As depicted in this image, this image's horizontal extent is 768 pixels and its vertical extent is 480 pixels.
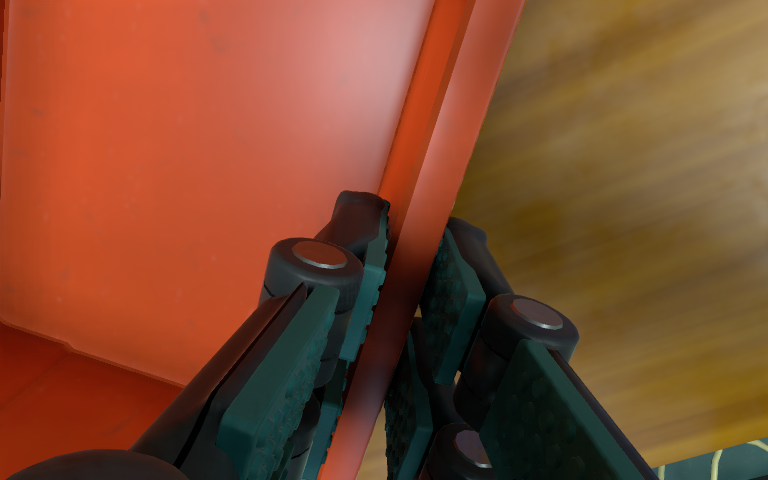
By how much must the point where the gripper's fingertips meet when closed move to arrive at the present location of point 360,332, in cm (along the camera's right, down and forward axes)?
(-0.5, -0.3, -3.1)

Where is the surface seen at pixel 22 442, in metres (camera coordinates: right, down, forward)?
(-0.170, 0.095, 0.248)

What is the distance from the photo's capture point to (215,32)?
0.792 feet

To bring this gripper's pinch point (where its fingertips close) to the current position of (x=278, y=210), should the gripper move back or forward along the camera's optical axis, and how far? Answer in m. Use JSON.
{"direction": "forward", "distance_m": 0.137}

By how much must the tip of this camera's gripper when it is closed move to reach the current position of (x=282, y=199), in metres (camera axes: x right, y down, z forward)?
(-0.051, -0.040, 0.135)

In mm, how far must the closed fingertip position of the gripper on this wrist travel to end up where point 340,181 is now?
139

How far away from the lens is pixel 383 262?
0.095m

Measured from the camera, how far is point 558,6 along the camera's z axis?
0.258 m

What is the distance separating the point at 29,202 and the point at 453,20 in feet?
0.862

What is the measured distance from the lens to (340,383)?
0.109 metres

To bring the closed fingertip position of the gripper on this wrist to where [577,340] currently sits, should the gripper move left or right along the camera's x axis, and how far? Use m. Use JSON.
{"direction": "right", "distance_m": 0.032}

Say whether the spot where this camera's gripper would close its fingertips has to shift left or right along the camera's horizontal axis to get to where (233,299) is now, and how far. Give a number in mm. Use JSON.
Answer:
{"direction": "left", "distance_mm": 81}

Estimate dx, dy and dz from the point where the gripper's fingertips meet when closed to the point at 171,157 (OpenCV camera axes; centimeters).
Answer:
(-10.6, -6.1, 13.5)

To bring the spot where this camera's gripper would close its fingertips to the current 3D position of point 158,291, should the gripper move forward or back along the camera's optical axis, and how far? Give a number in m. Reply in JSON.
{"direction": "forward", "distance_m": 0.160}

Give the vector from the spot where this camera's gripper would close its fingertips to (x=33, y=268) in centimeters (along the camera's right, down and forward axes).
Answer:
(-19.5, -0.4, 16.4)

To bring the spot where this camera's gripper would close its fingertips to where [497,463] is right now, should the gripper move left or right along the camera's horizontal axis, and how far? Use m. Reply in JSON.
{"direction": "right", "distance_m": 0.017}

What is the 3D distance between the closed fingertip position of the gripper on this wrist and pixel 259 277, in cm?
16.4

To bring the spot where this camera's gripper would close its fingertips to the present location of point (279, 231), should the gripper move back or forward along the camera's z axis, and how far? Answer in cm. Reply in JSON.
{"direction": "forward", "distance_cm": 14.1}

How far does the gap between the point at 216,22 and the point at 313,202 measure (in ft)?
0.305

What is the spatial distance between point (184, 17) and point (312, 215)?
10.8 centimetres
